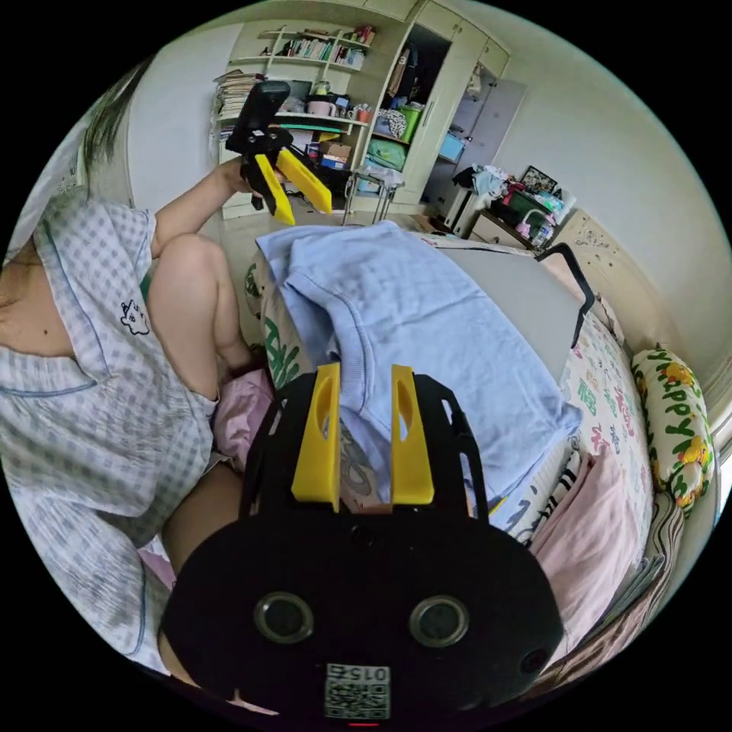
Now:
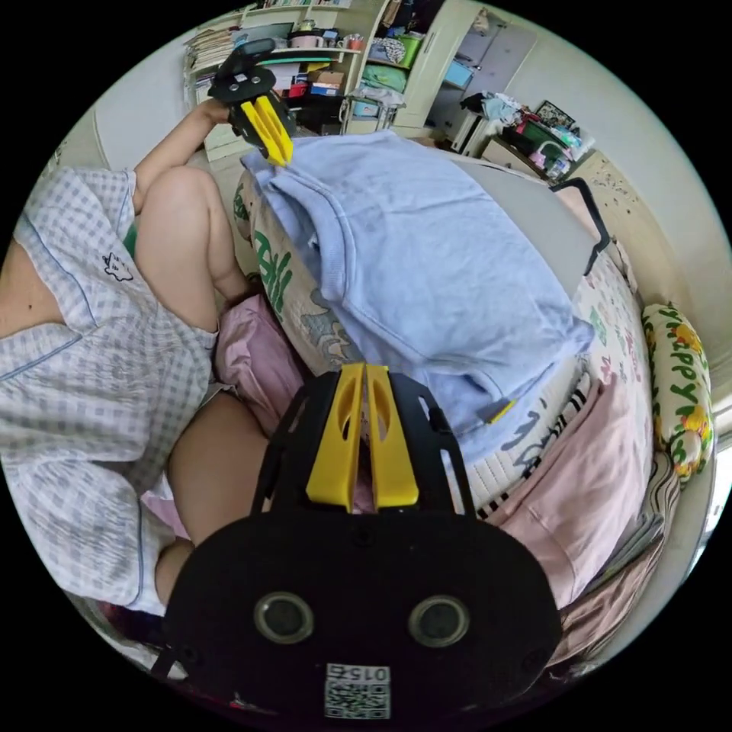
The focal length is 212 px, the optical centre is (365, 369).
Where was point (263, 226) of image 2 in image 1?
[274, 314]
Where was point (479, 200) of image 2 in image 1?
[475, 299]
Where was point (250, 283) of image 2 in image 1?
[252, 354]
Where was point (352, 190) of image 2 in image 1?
[367, 296]
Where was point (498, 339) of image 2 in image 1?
[493, 442]
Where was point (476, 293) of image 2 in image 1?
[473, 397]
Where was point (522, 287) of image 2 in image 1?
[515, 383]
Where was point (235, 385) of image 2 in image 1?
[233, 458]
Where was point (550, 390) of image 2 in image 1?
[540, 475]
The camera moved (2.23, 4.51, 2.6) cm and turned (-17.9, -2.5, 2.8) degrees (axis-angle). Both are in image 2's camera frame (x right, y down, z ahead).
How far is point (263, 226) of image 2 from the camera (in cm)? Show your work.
Same point in image 1: (274, 314)
Lens distortion: too large to triangulate
Estimated depth ≈ 27.5 cm
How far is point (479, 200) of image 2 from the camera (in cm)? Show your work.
Same point in image 1: (475, 299)
Lens distortion: too large to triangulate
Estimated depth ≈ 27.9 cm
